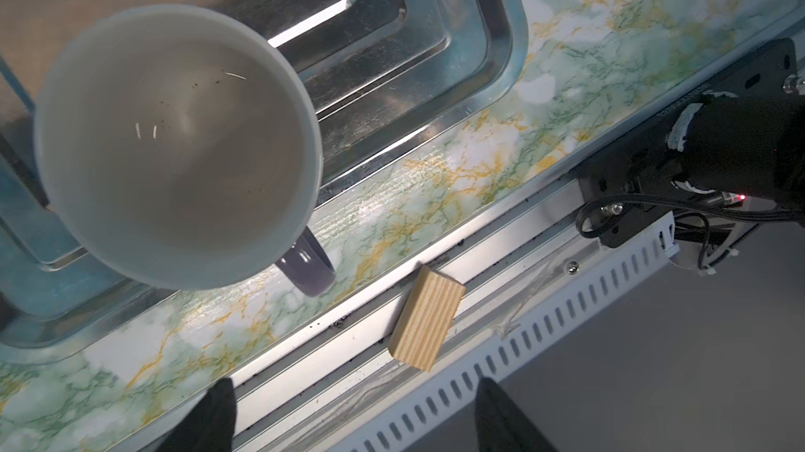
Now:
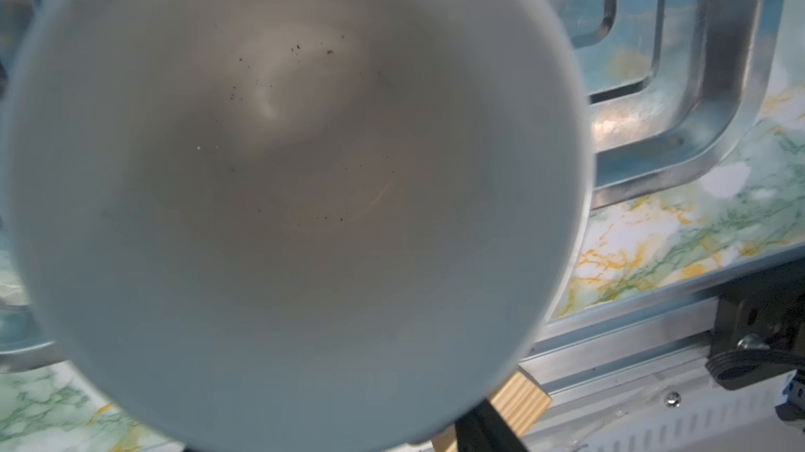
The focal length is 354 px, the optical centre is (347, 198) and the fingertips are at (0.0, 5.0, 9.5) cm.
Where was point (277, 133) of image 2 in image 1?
[201, 142]
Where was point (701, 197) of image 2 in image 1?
[526, 107]
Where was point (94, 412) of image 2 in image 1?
[124, 388]
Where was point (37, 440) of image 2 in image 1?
[86, 422]
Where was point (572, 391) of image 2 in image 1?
[491, 283]
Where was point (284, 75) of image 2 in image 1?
[194, 104]
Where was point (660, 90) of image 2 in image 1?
[460, 43]
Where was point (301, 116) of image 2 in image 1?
[208, 127]
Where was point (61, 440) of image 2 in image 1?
[104, 418]
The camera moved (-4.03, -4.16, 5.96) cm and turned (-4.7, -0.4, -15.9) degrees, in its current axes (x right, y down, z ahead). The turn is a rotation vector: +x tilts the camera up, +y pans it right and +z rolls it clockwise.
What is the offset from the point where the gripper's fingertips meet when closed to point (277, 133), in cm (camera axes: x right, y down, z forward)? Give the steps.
Same point in image 1: (201, 142)
Lens distortion: small
With the camera's turn undone = (201, 142) rotated by (4.7, 0.4, 15.9) degrees = (226, 74)
Shift in y = 74 - 133 = -59 px
Pixels from centre = 74 - 198 = -124 px
Depth = (focal length * move down - pixels from centre * move ahead) / shift = (354 * (-4.16) - (-124) * 5.96) / (-59) = (-1472.64 - (-739.04)) / (-59) = -733.6 / (-59) = 12.4 cm
Right of the camera: about -2.5 cm
Down from the camera: about -2.1 cm
From the fingertips = (right, down, depth) - fingertips = (-2.5, -2.1, 12.4) - (0.0, 5.0, 9.5) = (-2.5, -7.1, 2.9) cm
Between the fingers? no
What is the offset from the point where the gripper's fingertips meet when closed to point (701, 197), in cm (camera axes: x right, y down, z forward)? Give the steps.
Same point in image 1: (526, 107)
Lens distortion: small
With the camera's turn undone = (526, 107) rotated by (4.7, 0.4, 15.9) degrees = (555, 130)
Shift in x = 555 - 701 = -146 px
Pixels from centre = 555 - 347 = 208 px
Depth = (focal length * move right - pixels from centre * move ahead) / shift = (354 * (-4.03) - 208 * 5.96) / (-146) = (-1426.62 - 1239.68) / (-146) = -2666.3 / (-146) = 18.3 cm
Right of the camera = (x - centre x) * depth / focal length = (701 - 347) * 18.3 / 354 = 18.3 cm
Down from the camera = (y - centre y) * depth / focal length = (197 - 198) * 18.3 / 354 = -0.1 cm
From the fingertips = (right, down, depth) - fingertips = (18.3, -0.1, 18.3) - (0.0, 5.0, 9.5) = (18.3, -5.1, 8.8) cm
Between the fingers? no
